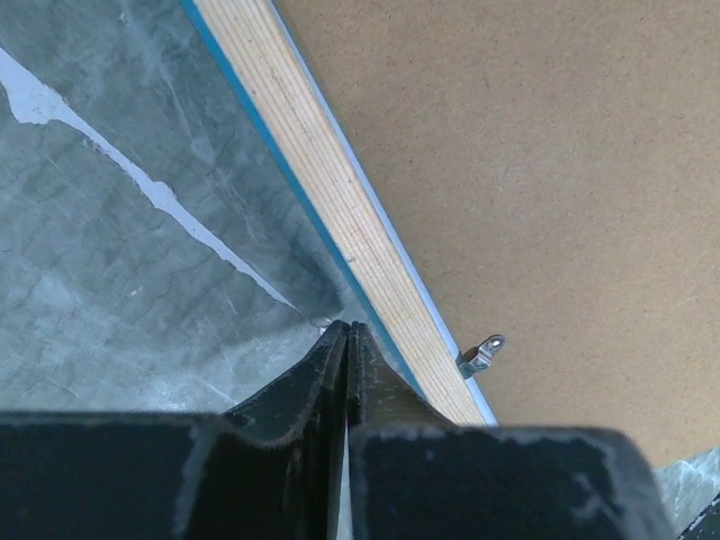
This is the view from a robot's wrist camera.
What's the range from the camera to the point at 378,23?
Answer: 128 millimetres or so.
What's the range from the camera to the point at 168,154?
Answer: 126 millimetres or so.
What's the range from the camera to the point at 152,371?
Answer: 145 millimetres or so.
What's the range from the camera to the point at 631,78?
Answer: 155 millimetres or so.
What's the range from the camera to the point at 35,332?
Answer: 129 millimetres or so.
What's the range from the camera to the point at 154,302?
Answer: 138 millimetres or so.
